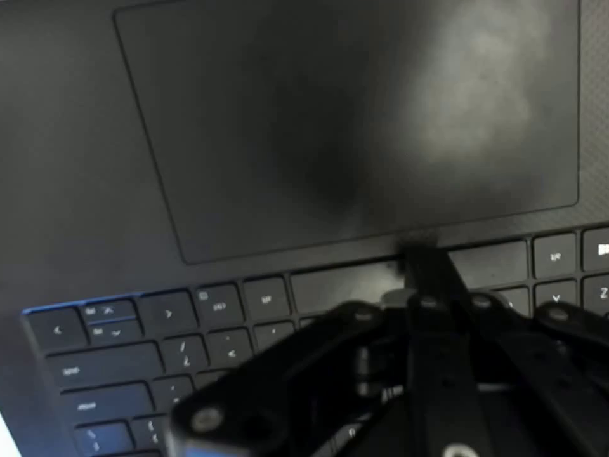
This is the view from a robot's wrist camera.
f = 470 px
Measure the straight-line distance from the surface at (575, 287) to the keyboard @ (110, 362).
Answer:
18.4 centimeters.
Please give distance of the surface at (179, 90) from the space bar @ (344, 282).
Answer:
8.8 centimeters.
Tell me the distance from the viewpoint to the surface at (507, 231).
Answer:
16.5 centimeters.
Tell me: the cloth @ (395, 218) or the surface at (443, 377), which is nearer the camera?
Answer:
I can't find the cloth in this picture.
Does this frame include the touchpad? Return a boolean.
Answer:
True
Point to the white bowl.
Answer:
I can't spot any white bowl.
